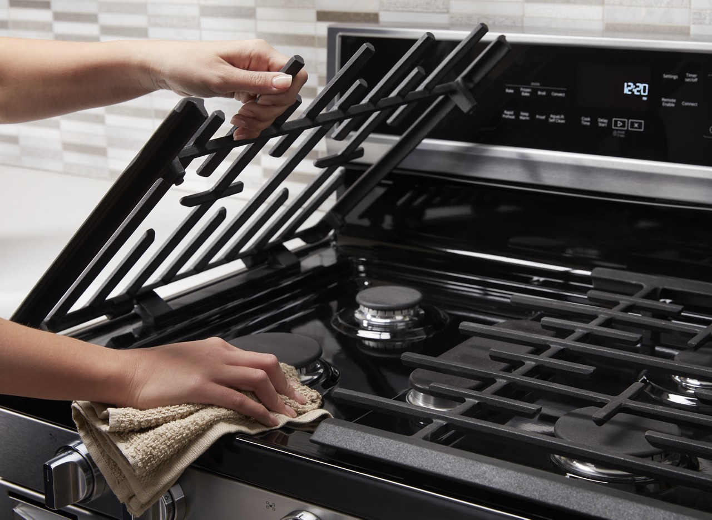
farther from camera: the gas burner seen at (617, 441) or the black grate bar seen at (320, 120)? -> Probably the black grate bar.
Let me check the distance from the burner cap seen at (612, 431) to the black grate bar seen at (320, 120). -> Around 15.6 in, point to point.
Given the burner cap seen at (612, 431) and the lifted cooking grate seen at (265, 210), return the one farther from the camera. -> It's the lifted cooking grate.
From where this photo was taken, how far away is the surface at (637, 214)? -> 50.6 in.
Depth reading at the surface at (302, 369)? -> About 42.4 in.
For the log: distance between the gas burner seen at (617, 441) and the lifted cooking grate seen at (265, 210)? -> Best guess: 20.4 in.
Please determine how far apart the surface at (637, 214) and the surface at (632, 280) are. -> Straight line: 3.0 in.
What's the z-distance of the surface at (632, 280) from the camera? -> 49.6 in or so.
